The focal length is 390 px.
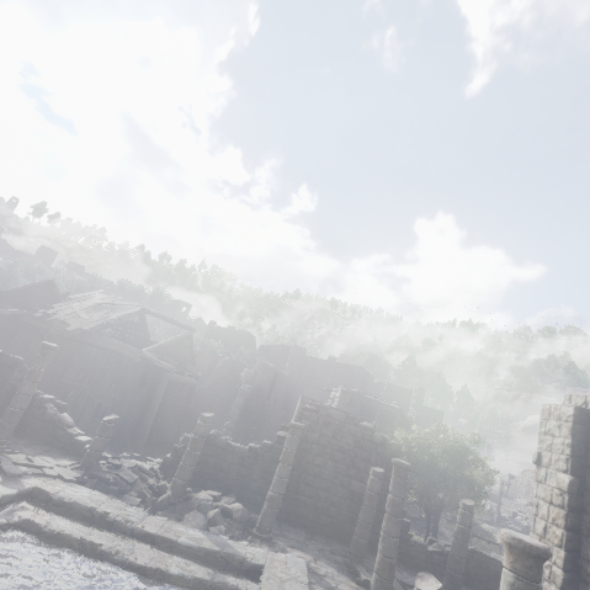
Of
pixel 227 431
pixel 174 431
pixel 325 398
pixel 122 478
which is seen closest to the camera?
pixel 122 478

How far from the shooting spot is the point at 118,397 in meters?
26.2

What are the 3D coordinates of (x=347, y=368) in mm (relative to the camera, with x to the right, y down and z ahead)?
(8416, 11151, 60192)

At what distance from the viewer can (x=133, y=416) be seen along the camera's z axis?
2754cm

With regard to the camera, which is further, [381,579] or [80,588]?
[381,579]

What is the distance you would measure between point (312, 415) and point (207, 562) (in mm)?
7567

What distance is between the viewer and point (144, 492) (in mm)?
14987

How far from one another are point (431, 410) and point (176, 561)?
6468 cm

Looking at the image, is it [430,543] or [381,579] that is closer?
[381,579]

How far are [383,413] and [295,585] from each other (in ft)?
122

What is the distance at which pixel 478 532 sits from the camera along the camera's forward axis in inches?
1442

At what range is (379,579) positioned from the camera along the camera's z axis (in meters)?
11.4

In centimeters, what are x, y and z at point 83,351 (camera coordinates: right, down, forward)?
(-1372, 366, 2777)

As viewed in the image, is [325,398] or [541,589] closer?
[541,589]

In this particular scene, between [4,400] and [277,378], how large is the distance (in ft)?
115

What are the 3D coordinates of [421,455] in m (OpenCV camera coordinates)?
(9.02, 11.14, 27.66)

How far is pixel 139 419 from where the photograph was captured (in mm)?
28079

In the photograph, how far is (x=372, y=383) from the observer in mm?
58973

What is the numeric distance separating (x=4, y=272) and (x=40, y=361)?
44550 mm

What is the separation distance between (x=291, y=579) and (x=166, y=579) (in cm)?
319

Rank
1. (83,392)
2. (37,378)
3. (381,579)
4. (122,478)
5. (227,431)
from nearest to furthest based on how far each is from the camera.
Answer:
(381,579) → (122,478) → (37,378) → (83,392) → (227,431)

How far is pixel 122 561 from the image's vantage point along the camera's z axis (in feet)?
37.5

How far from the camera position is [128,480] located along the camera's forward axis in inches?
604
